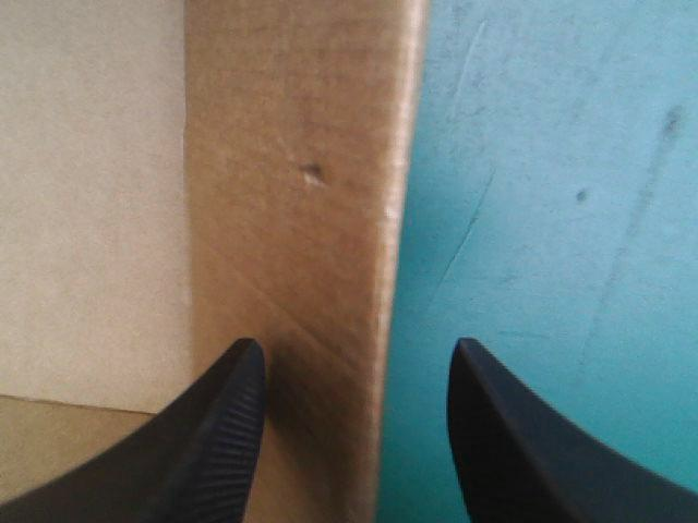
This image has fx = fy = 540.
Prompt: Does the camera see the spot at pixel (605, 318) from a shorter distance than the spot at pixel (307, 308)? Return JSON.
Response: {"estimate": false}

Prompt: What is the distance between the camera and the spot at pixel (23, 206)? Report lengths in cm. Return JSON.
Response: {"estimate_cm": 20.2}

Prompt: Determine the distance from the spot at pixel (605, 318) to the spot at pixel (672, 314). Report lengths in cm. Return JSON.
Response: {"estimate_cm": 2.3}

